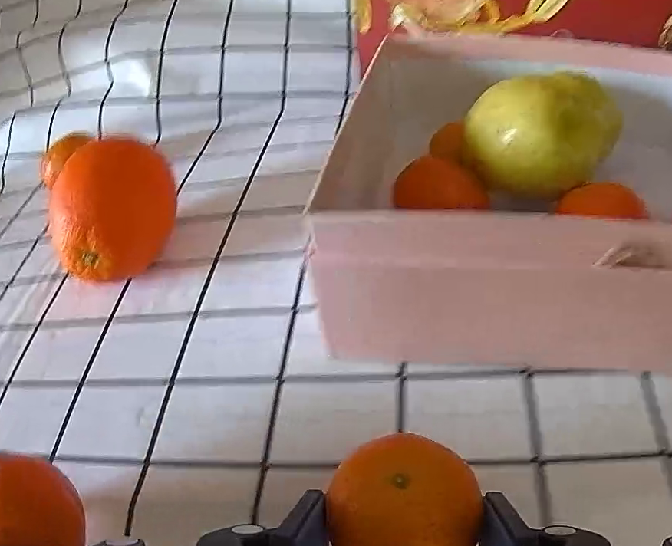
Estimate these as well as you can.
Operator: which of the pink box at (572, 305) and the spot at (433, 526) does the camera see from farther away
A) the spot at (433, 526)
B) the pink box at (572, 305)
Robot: B
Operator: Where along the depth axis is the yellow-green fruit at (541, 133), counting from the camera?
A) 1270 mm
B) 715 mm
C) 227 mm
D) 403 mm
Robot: C
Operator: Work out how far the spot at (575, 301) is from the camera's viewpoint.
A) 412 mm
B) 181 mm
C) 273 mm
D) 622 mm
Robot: B
